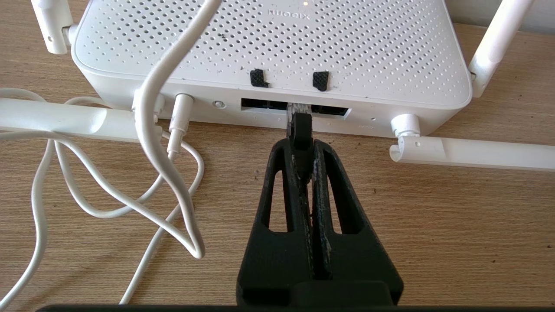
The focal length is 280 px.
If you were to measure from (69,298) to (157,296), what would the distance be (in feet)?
0.125

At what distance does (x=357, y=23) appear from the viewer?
0.163m

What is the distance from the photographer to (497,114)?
0.215 metres

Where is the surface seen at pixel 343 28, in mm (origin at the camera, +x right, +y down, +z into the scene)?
(37, -75, 160)

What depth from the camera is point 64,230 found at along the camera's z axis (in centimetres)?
13.8

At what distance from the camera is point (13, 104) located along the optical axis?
125mm

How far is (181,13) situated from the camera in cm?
14.9

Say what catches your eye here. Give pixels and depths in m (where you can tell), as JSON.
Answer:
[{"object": "ethernet cable", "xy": [298, 108]}, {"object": "white cord", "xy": [148, 130]}, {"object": "desk", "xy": [433, 216], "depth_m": 0.166}, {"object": "router", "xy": [277, 48], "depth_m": 0.147}]

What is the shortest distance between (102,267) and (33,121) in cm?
7.4

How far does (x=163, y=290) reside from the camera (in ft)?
0.431

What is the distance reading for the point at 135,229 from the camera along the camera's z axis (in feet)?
0.463

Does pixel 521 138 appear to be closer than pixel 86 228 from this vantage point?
No

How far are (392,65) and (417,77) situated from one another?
0.015 m

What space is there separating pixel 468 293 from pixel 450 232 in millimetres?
32

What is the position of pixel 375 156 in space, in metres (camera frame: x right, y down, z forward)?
(0.061, -0.003, 0.177)

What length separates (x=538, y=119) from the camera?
21.6 centimetres

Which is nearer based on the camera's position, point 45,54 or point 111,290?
point 111,290

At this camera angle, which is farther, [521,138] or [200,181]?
[521,138]
